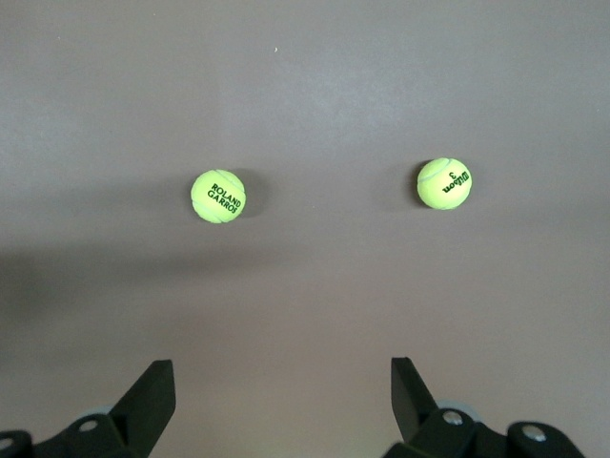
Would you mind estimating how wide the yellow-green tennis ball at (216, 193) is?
Approx. 2.5 inches

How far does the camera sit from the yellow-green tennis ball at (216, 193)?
Approx. 17.5 inches

